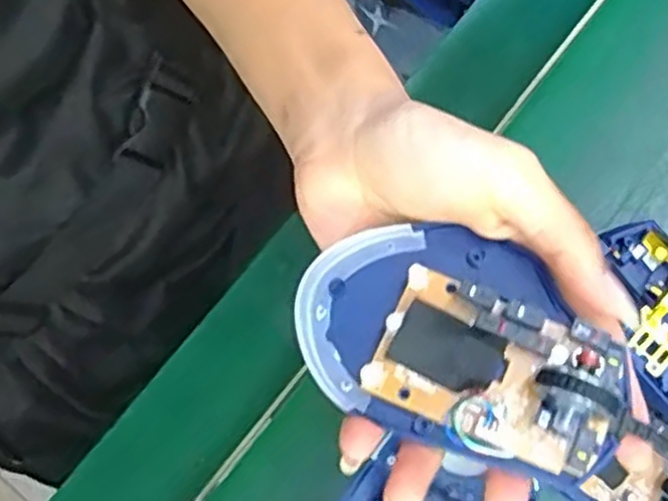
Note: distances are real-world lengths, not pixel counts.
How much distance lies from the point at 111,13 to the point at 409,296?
0.23 meters

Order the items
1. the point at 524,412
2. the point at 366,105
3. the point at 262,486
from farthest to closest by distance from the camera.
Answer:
the point at 262,486
the point at 366,105
the point at 524,412

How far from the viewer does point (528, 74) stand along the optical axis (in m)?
0.34

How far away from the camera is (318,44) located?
0.28 metres

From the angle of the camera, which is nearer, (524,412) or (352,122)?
(524,412)

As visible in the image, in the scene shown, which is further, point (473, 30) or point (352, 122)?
point (473, 30)

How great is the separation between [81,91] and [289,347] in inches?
6.19

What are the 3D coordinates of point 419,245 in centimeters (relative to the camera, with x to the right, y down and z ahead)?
(3.1, -0.2, 25.4)

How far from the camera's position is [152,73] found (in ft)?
1.22

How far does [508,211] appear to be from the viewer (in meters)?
0.23

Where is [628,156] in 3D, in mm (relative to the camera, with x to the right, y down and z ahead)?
(145, -46, 331)

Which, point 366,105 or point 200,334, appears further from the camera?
point 200,334

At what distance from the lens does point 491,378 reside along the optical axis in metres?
0.23

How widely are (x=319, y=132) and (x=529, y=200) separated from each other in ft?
0.29

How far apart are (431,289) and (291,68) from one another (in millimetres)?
107

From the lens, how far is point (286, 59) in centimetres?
29.0

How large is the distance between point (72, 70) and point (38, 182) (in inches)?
2.16

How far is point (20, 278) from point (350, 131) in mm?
208

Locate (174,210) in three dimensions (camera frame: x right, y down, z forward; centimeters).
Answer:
(-8.1, -2.2, 40.7)

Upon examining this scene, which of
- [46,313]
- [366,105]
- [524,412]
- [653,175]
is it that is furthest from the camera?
[46,313]

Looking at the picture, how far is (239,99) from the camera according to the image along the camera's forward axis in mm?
409

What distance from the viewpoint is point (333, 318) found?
9.91 inches

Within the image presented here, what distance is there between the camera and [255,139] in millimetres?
419
